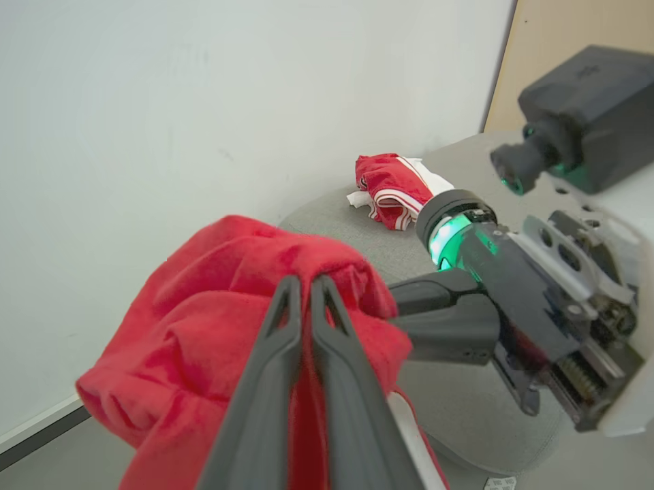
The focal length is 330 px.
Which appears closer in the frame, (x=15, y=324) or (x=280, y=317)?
(x=280, y=317)

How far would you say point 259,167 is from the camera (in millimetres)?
723

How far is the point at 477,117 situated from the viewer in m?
1.608

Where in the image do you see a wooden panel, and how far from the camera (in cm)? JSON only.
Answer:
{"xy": [570, 26], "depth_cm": 126.1}

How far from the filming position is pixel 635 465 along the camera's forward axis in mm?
563

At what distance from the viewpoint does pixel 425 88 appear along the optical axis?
3.734ft

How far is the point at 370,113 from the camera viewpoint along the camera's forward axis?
956 millimetres

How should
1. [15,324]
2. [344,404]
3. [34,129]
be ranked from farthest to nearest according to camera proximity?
[15,324] → [34,129] → [344,404]

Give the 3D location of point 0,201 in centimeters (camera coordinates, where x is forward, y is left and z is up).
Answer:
(39.6, 43.4, 5.9)

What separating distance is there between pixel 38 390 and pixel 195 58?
62.9 centimetres

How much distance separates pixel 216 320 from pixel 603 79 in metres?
0.133

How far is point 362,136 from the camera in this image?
0.971 meters

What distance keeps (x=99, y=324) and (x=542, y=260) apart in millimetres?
669

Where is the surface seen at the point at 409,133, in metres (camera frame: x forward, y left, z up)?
(1.168, -0.277, 0.378)

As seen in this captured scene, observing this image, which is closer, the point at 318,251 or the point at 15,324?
the point at 318,251

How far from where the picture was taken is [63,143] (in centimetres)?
43.2

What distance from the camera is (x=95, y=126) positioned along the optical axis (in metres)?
0.456

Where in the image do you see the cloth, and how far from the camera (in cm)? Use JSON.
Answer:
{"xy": [188, 327], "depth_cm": 10.6}

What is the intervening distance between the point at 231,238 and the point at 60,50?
0.482 m
